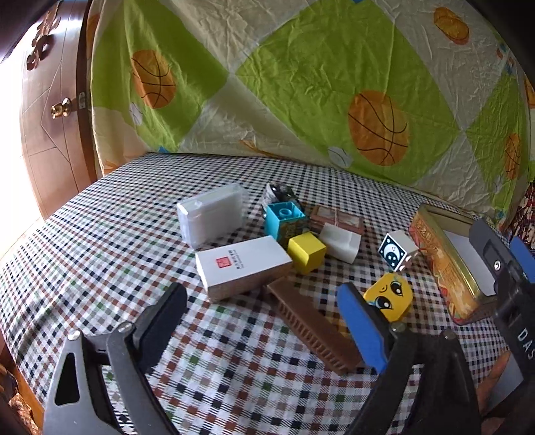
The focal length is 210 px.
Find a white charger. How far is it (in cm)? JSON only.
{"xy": [339, 243], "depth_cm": 21.1}
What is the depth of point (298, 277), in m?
0.196
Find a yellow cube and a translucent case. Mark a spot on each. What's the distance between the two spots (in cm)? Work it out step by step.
Yellow cube: at (306, 251), depth ~ 18.5 cm
Translucent case: at (211, 214), depth ~ 20.5 cm
Offset in the image plane ~ 9.9 cm
Depth offset = 20.5 - 18.5 = 2.0 cm
Distance = sqrt(offset in the image plane**2 + depth offset**2) = sqrt(9.9**2 + 2.0**2) = 10.1 cm
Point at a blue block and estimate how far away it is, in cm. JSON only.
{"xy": [284, 219], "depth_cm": 20.0}
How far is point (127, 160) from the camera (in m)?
0.507
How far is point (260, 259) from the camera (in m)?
0.176
